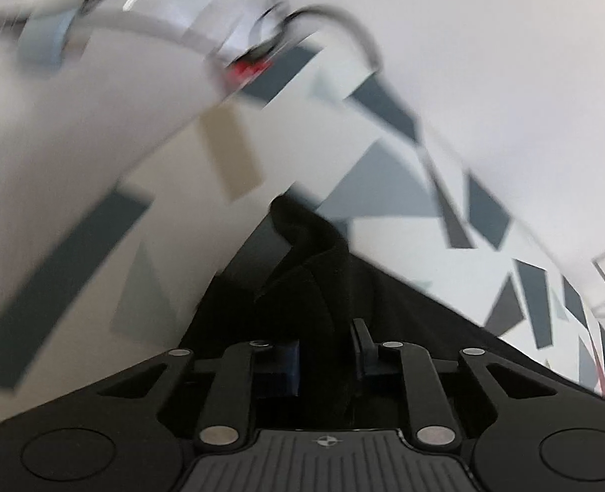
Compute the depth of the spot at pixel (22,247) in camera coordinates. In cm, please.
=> That's 14.8 centimetres.
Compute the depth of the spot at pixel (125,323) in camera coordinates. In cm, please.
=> That's 17.0 centimetres.
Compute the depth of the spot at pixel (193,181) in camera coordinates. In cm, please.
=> That's 23.4 centimetres.
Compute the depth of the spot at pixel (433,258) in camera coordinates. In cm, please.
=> That's 32.9 centimetres.
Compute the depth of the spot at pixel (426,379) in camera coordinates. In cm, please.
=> That's 8.0 centimetres.
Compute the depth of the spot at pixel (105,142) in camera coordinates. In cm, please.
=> That's 20.0 centimetres.
